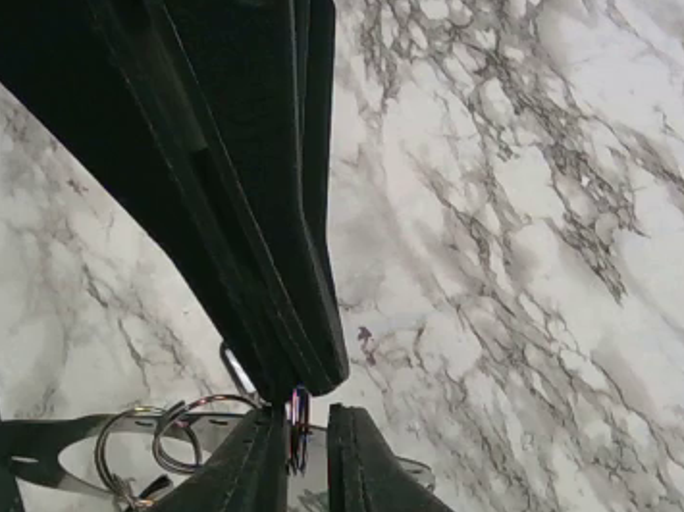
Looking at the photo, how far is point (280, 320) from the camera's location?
127 millimetres

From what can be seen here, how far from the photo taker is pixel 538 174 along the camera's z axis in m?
0.523

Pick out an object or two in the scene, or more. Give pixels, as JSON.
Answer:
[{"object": "small ring", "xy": [301, 428]}]

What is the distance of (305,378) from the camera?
0.448ft

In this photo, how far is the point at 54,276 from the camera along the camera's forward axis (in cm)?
44.3

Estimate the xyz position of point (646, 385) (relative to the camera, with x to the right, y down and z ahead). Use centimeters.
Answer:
(18.9, 8.1, 46.3)

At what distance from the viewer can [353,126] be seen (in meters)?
0.519

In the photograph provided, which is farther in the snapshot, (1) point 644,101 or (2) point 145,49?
(1) point 644,101

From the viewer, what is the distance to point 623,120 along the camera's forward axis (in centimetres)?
55.4

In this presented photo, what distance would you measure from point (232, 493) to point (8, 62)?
0.061m

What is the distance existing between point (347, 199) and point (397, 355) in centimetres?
10.9

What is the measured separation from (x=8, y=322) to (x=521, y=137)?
35.3 centimetres

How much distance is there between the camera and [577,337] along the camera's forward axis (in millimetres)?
471

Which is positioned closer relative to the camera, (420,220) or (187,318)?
(187,318)

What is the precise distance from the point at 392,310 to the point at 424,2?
250mm

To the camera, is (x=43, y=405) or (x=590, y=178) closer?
(x=43, y=405)

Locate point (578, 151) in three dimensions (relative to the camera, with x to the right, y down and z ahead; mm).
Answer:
(166, -73, 536)

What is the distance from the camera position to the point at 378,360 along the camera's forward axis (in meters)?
0.447
